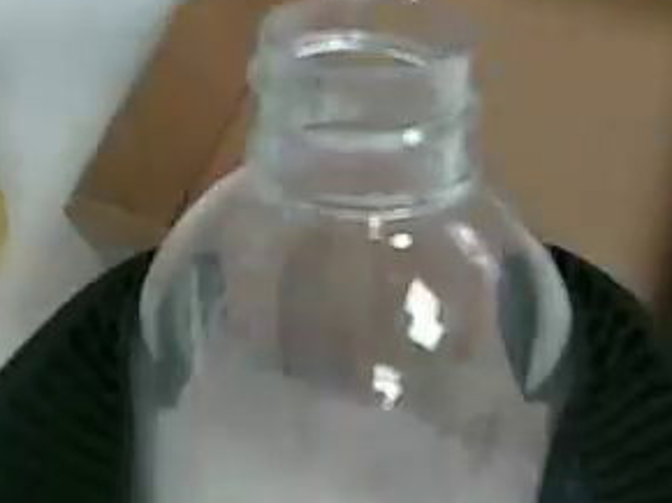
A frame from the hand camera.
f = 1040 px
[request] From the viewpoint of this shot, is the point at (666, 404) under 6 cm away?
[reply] Nope
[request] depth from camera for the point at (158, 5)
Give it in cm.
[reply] About 33.4 cm from the camera.
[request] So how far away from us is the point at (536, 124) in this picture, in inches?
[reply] 11.6 in, roughly.
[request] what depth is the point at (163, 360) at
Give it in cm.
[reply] Looks like 11.3 cm.
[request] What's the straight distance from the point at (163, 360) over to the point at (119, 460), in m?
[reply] Around 0.016 m.
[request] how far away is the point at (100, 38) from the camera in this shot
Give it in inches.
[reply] 13.0 in, roughly.
